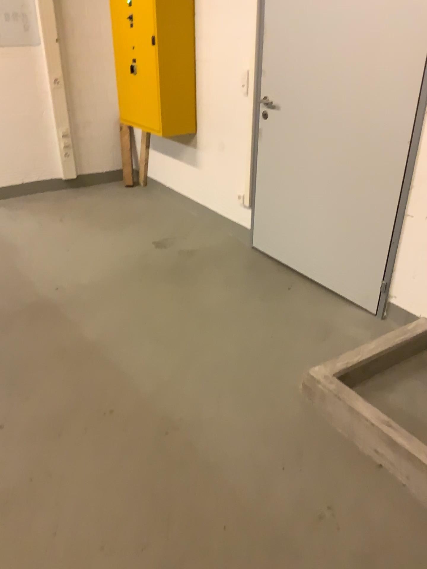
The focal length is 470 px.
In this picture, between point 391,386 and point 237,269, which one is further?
point 237,269

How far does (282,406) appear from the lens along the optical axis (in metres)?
2.02

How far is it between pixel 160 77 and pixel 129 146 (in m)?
1.25

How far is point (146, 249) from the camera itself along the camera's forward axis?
3.49 m

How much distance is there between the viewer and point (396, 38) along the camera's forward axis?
2.08 meters

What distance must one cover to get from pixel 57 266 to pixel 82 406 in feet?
4.79

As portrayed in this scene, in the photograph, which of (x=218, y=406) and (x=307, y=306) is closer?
(x=218, y=406)

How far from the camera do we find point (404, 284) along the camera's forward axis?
8.01 feet

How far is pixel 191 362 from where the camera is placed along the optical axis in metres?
2.29

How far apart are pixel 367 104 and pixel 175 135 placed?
1.76m

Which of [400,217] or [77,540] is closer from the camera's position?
[77,540]

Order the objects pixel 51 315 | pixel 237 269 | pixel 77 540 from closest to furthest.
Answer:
pixel 77 540, pixel 51 315, pixel 237 269

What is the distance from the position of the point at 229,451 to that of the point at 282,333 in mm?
860

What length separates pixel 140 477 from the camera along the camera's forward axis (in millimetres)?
1699

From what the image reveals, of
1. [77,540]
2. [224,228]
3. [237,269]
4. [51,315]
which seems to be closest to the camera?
[77,540]

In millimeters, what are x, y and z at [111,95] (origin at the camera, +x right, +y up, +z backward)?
(-993, 1790, -4629)

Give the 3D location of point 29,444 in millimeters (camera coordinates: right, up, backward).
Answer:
(-714, -647, -1839)

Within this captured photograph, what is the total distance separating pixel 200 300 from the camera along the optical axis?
2828 mm

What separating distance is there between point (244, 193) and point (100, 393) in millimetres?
1839

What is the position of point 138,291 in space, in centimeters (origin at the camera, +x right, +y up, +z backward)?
(-46, -8, -293)

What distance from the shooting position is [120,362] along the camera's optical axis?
7.55 feet

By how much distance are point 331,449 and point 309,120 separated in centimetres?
176

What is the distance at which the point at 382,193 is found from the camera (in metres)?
2.37
